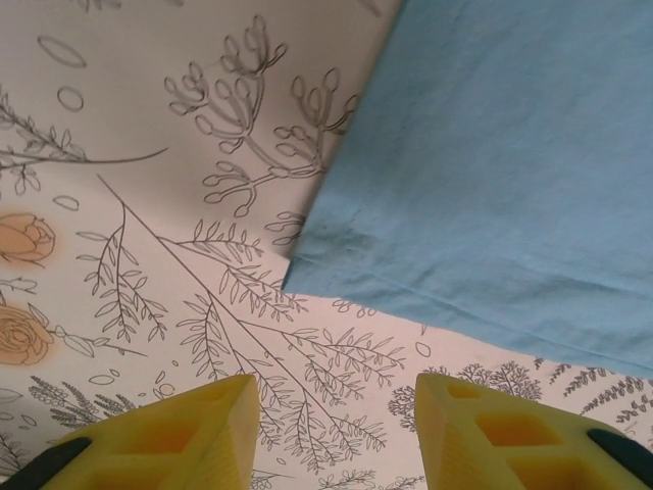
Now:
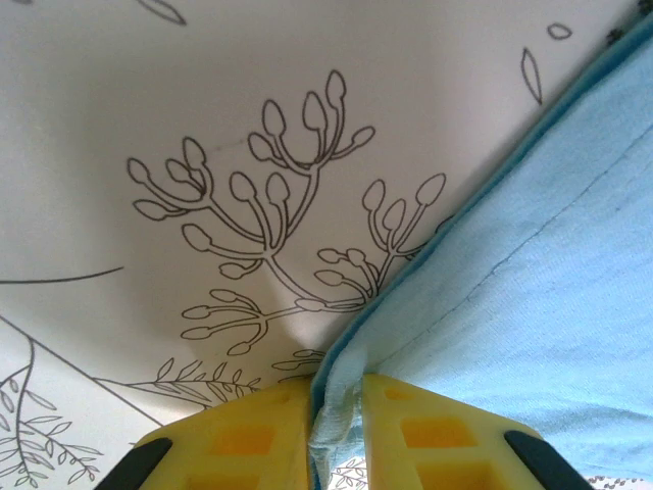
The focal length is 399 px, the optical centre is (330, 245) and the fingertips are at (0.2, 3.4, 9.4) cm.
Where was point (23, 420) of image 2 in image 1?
[120, 273]
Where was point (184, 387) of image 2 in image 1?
[211, 246]
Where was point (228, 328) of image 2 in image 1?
[231, 193]
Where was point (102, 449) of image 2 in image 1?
[167, 306]
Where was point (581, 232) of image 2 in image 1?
[455, 89]
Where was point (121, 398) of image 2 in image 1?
[175, 256]
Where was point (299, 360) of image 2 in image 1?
[282, 222]
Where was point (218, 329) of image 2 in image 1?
[226, 193]
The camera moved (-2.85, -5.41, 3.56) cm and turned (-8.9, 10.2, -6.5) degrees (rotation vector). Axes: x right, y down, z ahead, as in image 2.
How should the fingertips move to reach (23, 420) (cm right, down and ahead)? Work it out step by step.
Same point in image 1: (120, 273)
Lens distortion: small
Without the rotation = (120, 273) rotated by (8.9, -10.2, 6.5) degrees = (19, 179)
Disparity in y = 179 - 420 = -241 px
Pixels from centre = 179 - 245 = -66 px
Depth = (focal length × move down - pixels from centre × move ahead) / disparity = (399 × (-5.41) - (-66) × 3.56) / (-241) = (-2158.59 - (-234.96)) / (-241) = -1923.63 / (-241) = 8.0 cm
Right of the camera = (x - centre x) × depth / focal length = (23 - 330) × 8.0 / 399 = -6.2 cm
Down from the camera = (y - centre y) × depth / focal length = (420 - 245) × 8.0 / 399 = 3.5 cm
From the fingertips = (right, down, depth) - fingertips = (-6.2, 3.5, 8.0) - (0.2, 3.4, 9.4) = (-6.4, 0.1, -1.4) cm
Between the fingers? no
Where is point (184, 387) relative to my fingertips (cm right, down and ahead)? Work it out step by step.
Same point in image 1: (211, 246)
Lens distortion: small
Without the rotation = (211, 246) rotated by (8.9, -10.2, 6.5) degrees = (130, 162)
Disparity in y = 162 - 387 = -225 px
Pixels from centre = 162 - 245 = -83 px
Depth = (focal length × move down - pixels from centre × move ahead) / disparity = (399 × (-5.41) - (-83) × 3.56) / (-225) = (-2158.59 - (-295.48)) / (-225) = -1863.11 / (-225) = 8.3 cm
Right of the camera = (x - centre x) × depth / focal length = (184 - 330) × 8.3 / 399 = -3.0 cm
Down from the camera = (y - centre y) × depth / focal length = (387 - 245) × 8.3 / 399 = 3.0 cm
From the fingertips = (right, down, depth) - fingertips = (-3.0, 3.0, 8.3) - (0.2, 3.4, 9.4) = (-3.2, -0.4, -1.1) cm
Between the fingers? maybe
